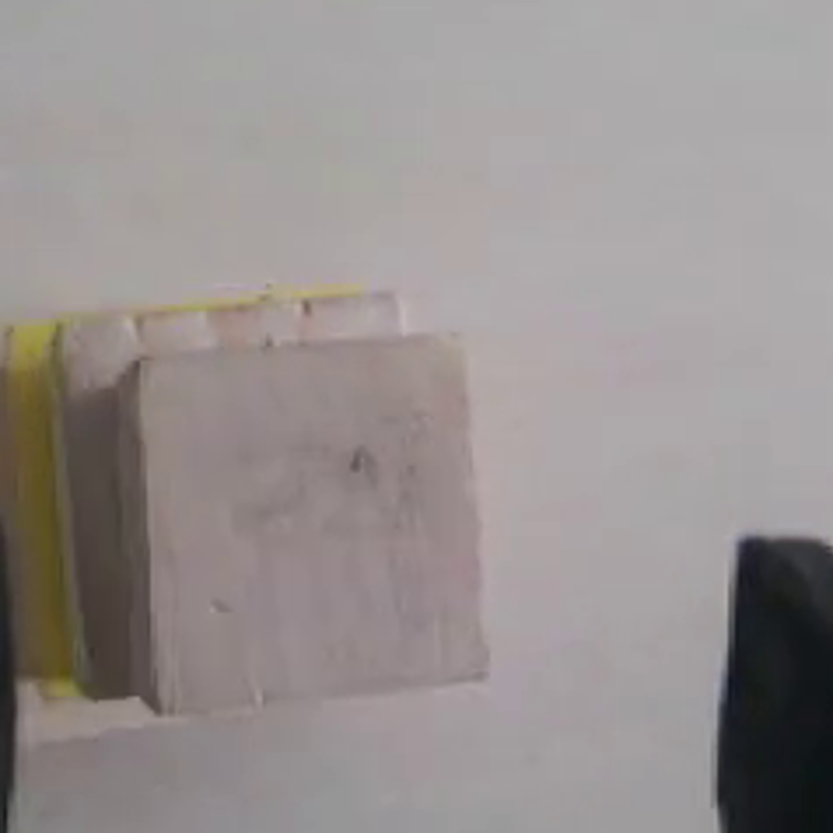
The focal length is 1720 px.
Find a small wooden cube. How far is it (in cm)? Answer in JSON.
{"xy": [295, 477], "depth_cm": 19.8}
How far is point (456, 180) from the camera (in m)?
0.450
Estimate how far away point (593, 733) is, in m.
0.427
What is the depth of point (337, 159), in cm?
44.4
